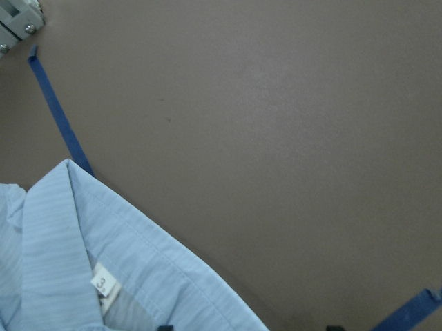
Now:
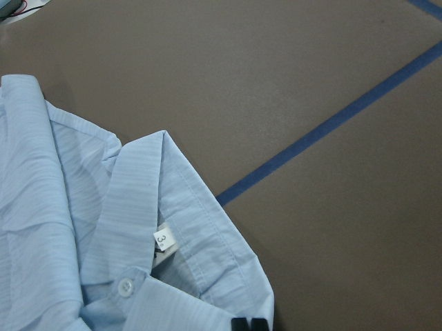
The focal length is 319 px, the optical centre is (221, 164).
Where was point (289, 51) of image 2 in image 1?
out of view
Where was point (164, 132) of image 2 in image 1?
moved
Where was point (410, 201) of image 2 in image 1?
out of view
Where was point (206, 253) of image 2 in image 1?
moved
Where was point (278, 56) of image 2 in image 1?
out of view
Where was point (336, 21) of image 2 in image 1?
out of view
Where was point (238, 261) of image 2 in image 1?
moved
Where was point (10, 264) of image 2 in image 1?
out of view
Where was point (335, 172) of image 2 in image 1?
out of view
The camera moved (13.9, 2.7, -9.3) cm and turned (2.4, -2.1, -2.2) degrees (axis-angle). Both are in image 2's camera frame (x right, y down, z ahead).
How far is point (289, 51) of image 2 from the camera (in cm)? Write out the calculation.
In image 1: out of view, so can't triangulate
Depth by eye: about 28.7 cm
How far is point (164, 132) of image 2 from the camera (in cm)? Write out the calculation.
In image 1: it moved, so can't triangulate
Depth by eye: about 26.5 cm
